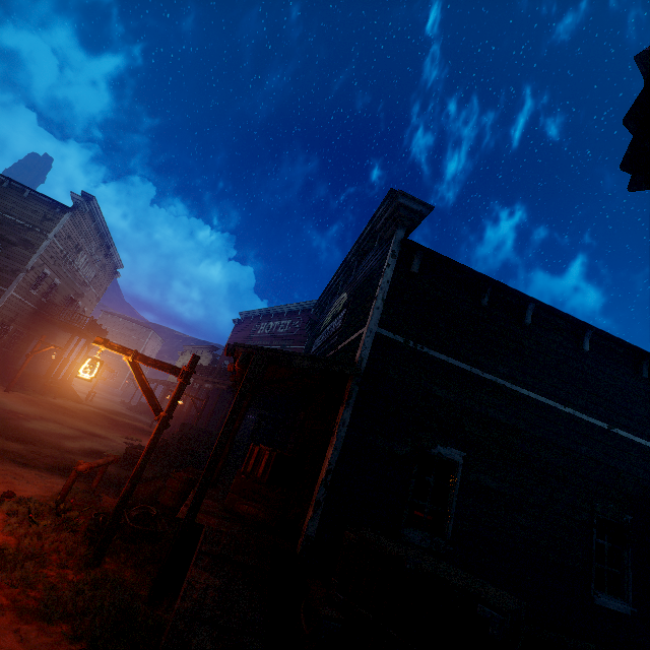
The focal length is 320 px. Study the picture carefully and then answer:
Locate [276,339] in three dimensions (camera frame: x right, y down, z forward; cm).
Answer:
(-406, 124, 2738)

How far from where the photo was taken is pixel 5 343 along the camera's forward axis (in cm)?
2073

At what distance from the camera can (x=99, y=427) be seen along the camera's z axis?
55.5ft

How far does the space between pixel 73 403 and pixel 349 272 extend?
22759 mm

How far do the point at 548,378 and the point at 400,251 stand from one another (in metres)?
4.34

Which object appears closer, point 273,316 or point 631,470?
point 631,470

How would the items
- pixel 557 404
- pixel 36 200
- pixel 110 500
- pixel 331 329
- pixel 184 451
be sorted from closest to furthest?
pixel 557 404 → pixel 110 500 → pixel 331 329 → pixel 184 451 → pixel 36 200

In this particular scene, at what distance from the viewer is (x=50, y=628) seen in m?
3.42

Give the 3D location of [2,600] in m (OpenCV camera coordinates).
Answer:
(-3.53, 3.02, 3.55)

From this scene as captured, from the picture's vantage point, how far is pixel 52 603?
3.74 m

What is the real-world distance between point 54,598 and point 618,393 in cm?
1080

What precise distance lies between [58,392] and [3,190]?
1283 centimetres

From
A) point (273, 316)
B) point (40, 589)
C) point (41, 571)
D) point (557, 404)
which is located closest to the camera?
point (40, 589)

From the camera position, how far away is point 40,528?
500 centimetres

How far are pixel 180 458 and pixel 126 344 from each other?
149 feet

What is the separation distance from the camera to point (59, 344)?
28.5 metres

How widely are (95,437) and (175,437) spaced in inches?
124

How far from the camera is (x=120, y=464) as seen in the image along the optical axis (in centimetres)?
1098

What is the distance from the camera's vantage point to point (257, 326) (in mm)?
31031

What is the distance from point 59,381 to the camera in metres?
23.8

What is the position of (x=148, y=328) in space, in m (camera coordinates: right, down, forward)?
(-28.24, 0.57, 52.09)

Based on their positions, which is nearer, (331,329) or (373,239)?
(373,239)

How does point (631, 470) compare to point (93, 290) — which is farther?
point (93, 290)
